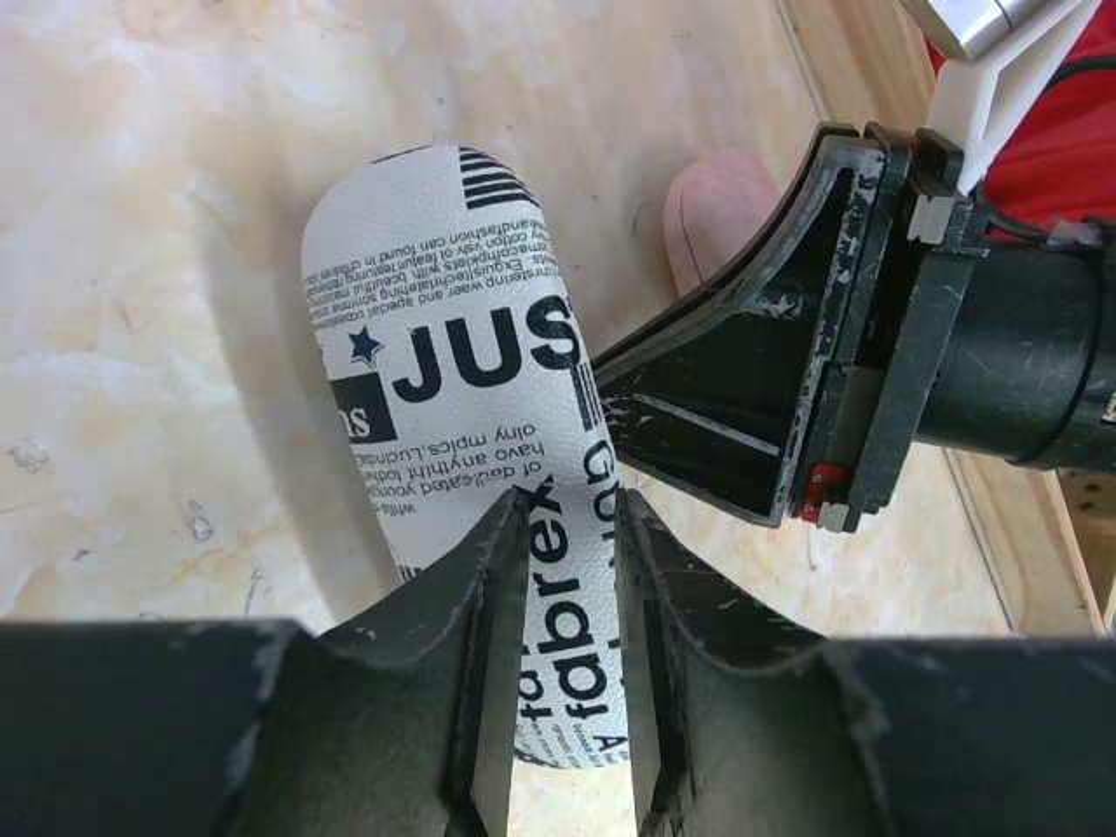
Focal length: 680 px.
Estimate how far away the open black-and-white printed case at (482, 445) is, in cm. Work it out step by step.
Actual size: about 15.6 cm
Endpoints: (389, 158), (587, 768)
Size in pixels = sqrt((587 - 389)^2 + (768 - 158)^2) = 641 px
Distance = focal length * actual size / size in pixels = 680 * 15.6 / 641 = 16.5 cm
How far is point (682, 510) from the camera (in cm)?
27.8
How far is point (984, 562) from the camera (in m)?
0.463
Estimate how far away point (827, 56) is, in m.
0.328
